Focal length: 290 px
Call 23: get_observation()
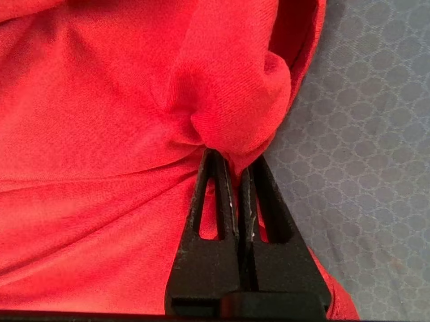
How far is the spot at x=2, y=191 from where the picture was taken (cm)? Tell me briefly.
Estimated at 13.6 cm.
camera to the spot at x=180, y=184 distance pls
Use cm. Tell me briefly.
13.0 cm.
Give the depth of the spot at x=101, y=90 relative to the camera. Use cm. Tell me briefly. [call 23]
Approximately 11.9 cm.
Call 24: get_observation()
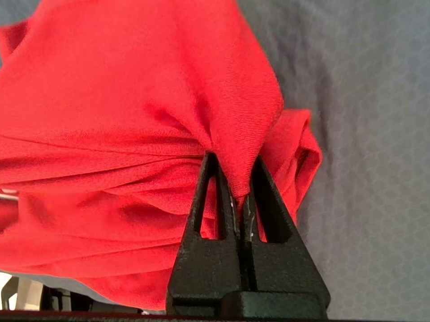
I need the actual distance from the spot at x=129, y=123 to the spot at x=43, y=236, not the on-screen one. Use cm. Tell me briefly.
roughly 10.1 cm
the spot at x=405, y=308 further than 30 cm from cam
no
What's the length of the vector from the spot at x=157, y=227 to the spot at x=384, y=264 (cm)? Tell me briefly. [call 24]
Close to 13.5 cm.
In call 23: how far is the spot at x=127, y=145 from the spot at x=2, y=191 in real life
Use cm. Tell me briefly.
I get 7.0 cm.
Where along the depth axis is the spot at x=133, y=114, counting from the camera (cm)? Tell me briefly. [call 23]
The depth is 12.1 cm.
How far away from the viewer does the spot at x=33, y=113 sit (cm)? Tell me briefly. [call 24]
16.3 cm.
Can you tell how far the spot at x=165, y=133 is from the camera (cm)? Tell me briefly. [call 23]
Its depth is about 11.9 cm.
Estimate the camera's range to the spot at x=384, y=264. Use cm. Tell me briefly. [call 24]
Approximately 17.0 cm.
